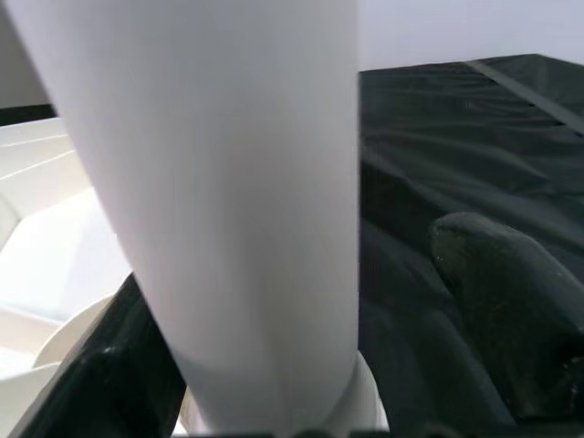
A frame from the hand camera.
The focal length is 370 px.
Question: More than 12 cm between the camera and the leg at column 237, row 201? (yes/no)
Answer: no

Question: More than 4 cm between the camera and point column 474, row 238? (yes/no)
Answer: yes

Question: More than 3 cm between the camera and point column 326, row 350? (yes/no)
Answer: yes

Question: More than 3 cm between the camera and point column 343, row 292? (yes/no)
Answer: yes

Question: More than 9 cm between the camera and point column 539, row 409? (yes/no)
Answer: no

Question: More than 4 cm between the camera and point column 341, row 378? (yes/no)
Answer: yes

